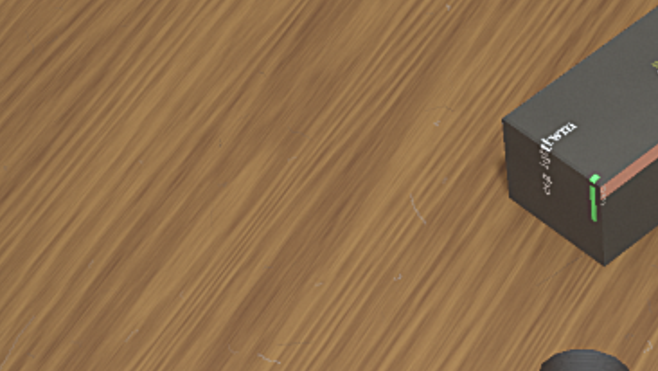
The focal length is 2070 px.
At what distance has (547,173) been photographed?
635mm

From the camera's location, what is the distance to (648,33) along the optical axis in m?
0.65

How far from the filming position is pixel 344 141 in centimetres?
69.2

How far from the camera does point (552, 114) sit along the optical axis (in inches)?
25.01
